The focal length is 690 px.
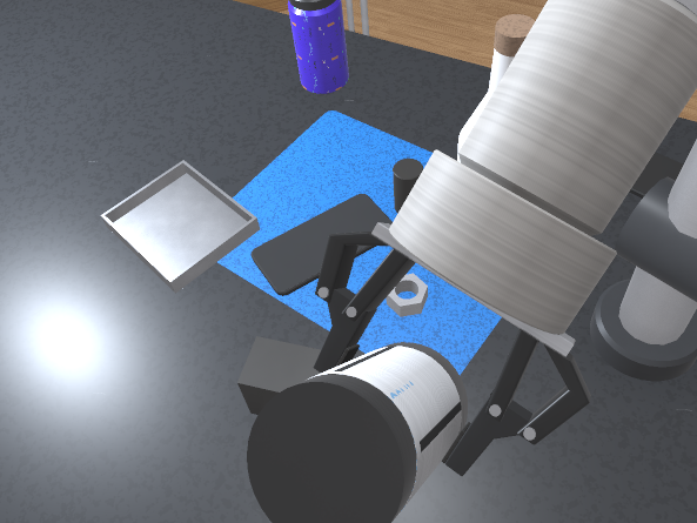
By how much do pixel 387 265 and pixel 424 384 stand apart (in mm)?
50

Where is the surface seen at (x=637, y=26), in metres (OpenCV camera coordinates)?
(0.095, -0.077, 0.227)

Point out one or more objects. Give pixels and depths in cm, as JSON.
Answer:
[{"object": "nut", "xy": [410, 303], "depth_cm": 70.8}, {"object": "tray", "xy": [180, 225], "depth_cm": 82.7}, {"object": "bottle", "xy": [354, 444], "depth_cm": 22.0}, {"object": "phone", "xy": [307, 243], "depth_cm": 78.5}]

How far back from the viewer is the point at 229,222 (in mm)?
822

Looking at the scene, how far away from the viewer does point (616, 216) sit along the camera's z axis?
78.2cm

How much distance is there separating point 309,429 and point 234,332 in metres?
0.517

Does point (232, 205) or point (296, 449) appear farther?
point (232, 205)

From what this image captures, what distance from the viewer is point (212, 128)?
93.6 cm

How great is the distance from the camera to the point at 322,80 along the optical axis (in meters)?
0.935

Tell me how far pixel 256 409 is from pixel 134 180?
0.386 metres

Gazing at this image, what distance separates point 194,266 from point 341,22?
37.6cm

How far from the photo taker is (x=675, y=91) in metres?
0.236

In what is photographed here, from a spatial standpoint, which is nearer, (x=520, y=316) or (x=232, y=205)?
(x=520, y=316)

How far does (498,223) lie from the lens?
23.6 cm

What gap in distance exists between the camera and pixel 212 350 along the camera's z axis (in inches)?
28.26

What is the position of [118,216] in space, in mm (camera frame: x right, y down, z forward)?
(-284, -55, 839)

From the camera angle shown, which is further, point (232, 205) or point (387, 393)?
point (232, 205)

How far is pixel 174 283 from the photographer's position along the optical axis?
2.485 feet
